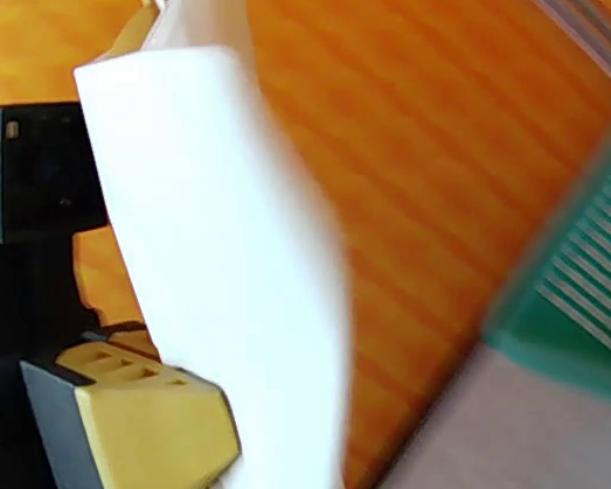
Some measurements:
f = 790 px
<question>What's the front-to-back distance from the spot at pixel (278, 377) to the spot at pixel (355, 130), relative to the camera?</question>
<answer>approximately 60.4 centimetres</answer>
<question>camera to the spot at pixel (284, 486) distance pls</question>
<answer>approximately 15.9 centimetres</answer>
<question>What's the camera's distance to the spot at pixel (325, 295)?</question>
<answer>approximately 15.4 centimetres</answer>
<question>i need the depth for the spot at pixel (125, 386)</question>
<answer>approximately 17.7 centimetres</answer>
